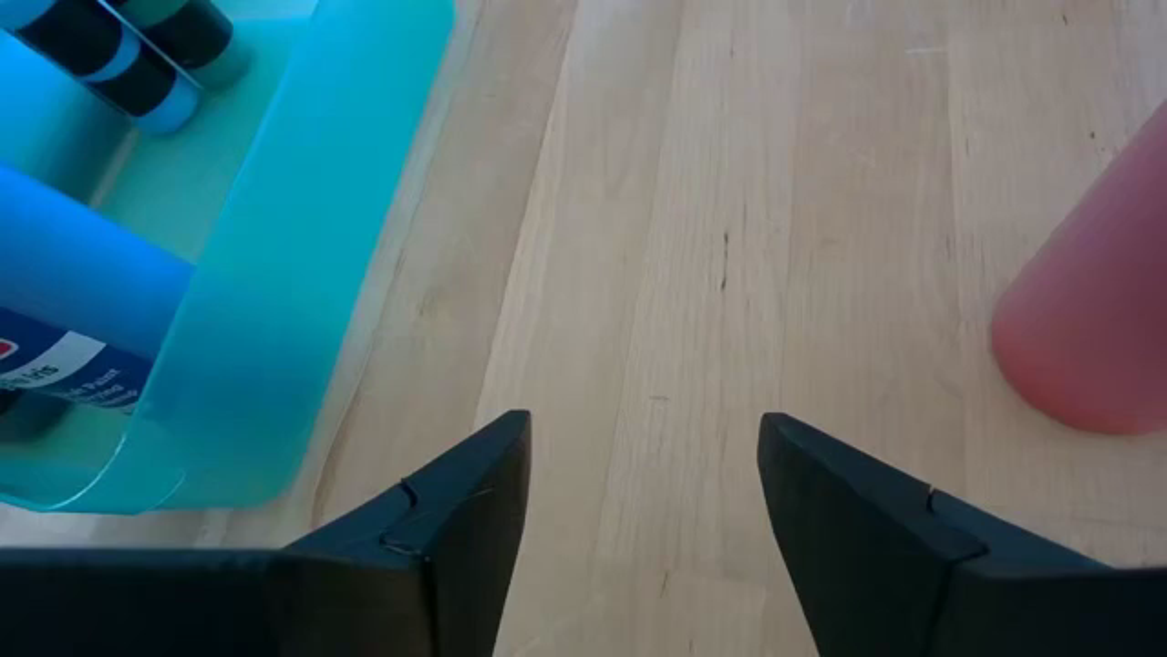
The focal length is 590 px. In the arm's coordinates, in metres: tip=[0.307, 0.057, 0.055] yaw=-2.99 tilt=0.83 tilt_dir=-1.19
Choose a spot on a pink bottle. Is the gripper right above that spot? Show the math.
Pink bottle: at (1080, 320)
Spot straight below the gripper: (682, 499)
Gap right in the picture: about 0.091 m
Gap up in the picture: about 0.026 m
Picture right, in the arm's axes = (cos(yaw), sin(yaw)) = (cos(-2.99), sin(-2.99)) = (-0.989, -0.151)
Picture up, in the arm's axes = (-sin(yaw), cos(yaw)) = (0.151, -0.989)
Move = gap right * picture right + gap up * picture up = 0.091 * (-0.989, -0.151) + 0.026 * (0.151, -0.989) = (-0.086, -0.039) m
New position = tip + move = (0.307, 0.057) + (-0.086, -0.039) = (0.221, 0.018) m
Distance to move = sqrt((-0.086)^2 + (-0.039)^2) = 0.094 m
Lined up (within 0.02 m)? 0.094 >= 0.02, so no
